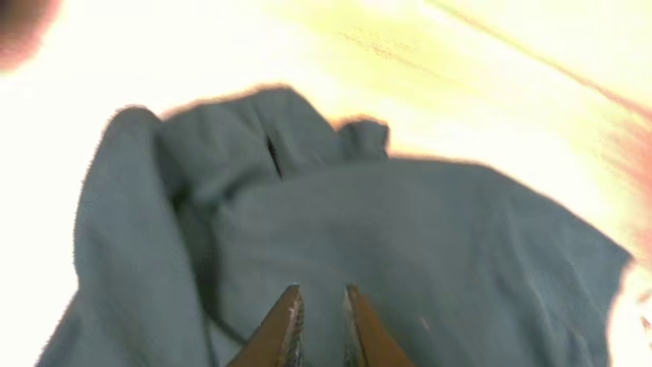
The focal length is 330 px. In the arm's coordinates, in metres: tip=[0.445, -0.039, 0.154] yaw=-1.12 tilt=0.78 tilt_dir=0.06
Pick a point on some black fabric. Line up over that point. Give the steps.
Black fabric: pixel (242, 202)
Where the gripper would land: (249, 281)
Gap right in the picture ≈ -0.008 m
Gap up in the picture ≈ 0.055 m
Picture right, in the arm's axes = (cos(yaw), sin(yaw)) = (cos(-1.12), sin(-1.12)) = (0.436, -0.900)
Picture up, in the arm's axes = (-sin(yaw), cos(yaw)) = (0.900, 0.436)
Move = gap right × picture right + gap up × picture up = -0.008 × (0.436, -0.900) + 0.055 × (0.900, 0.436) = (0.046, 0.031) m
Target = tip + move = (0.445, -0.039) + (0.046, 0.031) = (0.491, -0.008) m
Distance to move = √(0.046² + 0.031²) = 0.055 m
Lined up already (within 0.02 m)? 0.055 ≥ 0.02, so no
